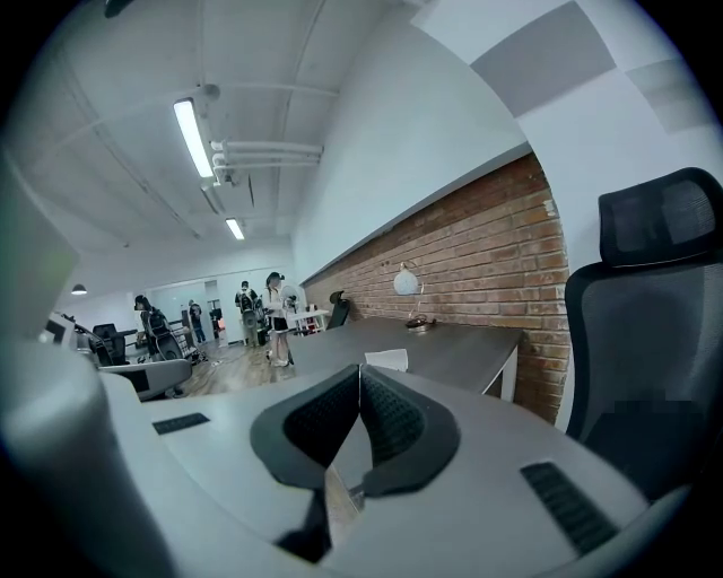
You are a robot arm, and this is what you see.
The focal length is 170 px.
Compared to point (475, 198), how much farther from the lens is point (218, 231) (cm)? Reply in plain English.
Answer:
Measured from the camera, point (218, 231) sits behind point (475, 198) by 331.3 cm.
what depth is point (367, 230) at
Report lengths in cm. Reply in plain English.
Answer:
The camera is separated from point (367, 230) by 124.6 cm.
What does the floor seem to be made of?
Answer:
Wood or wood-look planks
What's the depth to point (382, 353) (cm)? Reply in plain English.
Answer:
The photo places point (382, 353) at a depth of 61.2 cm.
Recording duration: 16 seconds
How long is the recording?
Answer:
The recording is 16 seconds long.
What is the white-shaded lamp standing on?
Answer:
The lamp is standing on the dark table.
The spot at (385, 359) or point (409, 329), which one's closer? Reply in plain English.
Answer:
In the depth comparison of point (409, 329) and the spot at (385, 359), the closer one is the spot at (385, 359).
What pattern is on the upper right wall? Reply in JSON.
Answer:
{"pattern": "grey and white blocks"}
